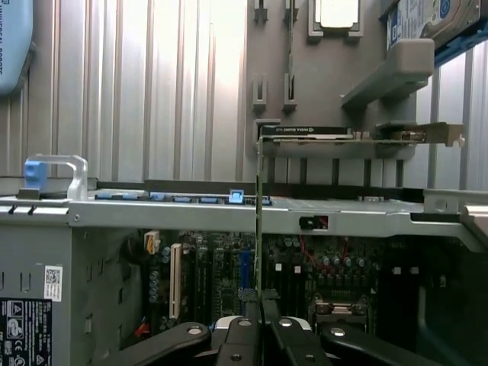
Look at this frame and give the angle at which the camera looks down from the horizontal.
Approx. 89°

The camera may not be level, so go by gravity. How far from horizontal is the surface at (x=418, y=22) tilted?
Approx. 89°

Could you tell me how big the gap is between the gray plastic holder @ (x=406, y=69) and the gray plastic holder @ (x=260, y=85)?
Approx. 9.0cm

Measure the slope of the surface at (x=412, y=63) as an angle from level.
Approx. 2°

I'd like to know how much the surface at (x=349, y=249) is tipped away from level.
Approx. 3°

